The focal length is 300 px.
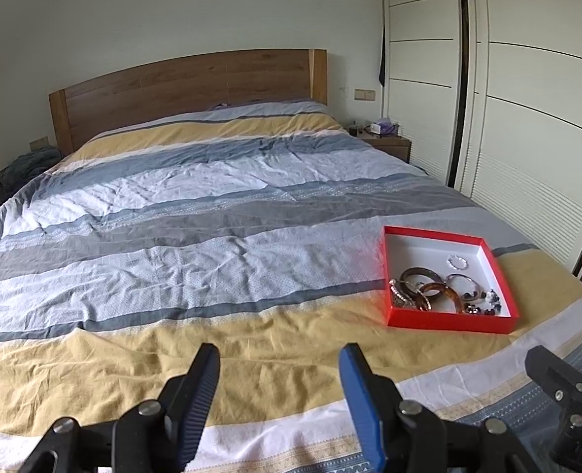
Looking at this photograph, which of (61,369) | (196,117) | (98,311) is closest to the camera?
(61,369)

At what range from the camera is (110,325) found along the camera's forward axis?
14.36 inches

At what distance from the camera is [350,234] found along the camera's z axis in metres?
0.564

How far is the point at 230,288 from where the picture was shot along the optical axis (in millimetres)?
443

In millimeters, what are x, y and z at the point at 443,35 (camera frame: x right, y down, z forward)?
(879, -1190, 1304)

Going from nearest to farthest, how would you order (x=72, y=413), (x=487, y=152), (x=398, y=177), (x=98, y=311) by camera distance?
(x=72, y=413)
(x=98, y=311)
(x=398, y=177)
(x=487, y=152)

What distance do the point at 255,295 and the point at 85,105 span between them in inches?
74.63

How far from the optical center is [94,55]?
4.495ft

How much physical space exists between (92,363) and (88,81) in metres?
1.917

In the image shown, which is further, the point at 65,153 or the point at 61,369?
the point at 65,153

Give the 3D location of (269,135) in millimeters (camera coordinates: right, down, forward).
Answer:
(-102, -505, 1448)

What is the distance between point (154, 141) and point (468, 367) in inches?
59.47

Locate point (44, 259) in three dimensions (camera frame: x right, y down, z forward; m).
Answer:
(-0.554, 0.033, 0.514)

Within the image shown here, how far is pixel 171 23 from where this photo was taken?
145.1 cm

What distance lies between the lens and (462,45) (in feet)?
3.986

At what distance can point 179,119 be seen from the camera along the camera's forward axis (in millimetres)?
1471

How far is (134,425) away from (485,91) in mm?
1716

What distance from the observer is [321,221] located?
0.614m

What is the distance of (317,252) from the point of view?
20.24 inches

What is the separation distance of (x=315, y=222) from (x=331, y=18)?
73.41 inches

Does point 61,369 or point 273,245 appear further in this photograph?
point 273,245

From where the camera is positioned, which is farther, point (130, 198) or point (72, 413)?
point (130, 198)

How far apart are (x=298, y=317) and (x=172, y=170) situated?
0.807m
